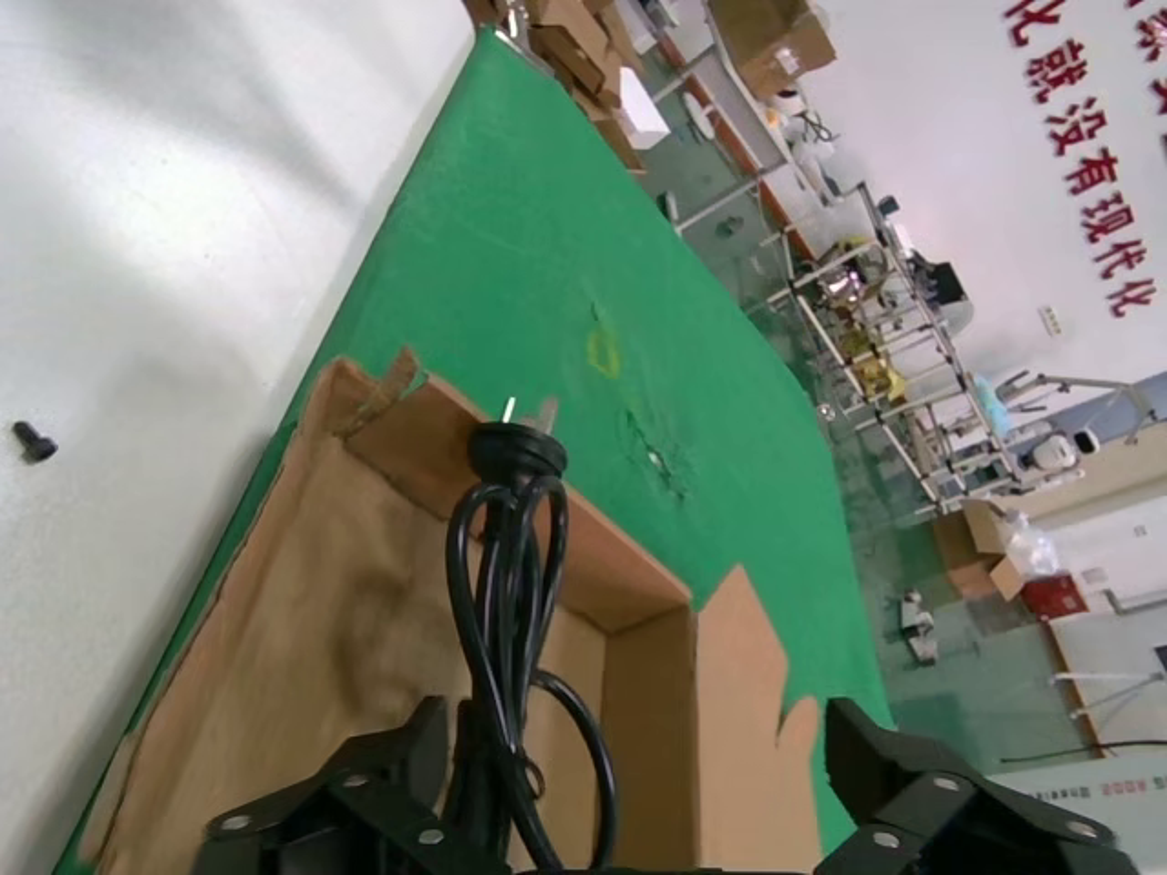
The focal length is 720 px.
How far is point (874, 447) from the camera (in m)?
4.685
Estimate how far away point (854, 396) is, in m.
4.622
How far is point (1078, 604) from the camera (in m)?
5.960
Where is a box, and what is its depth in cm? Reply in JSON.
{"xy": [970, 542], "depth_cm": 488.9}
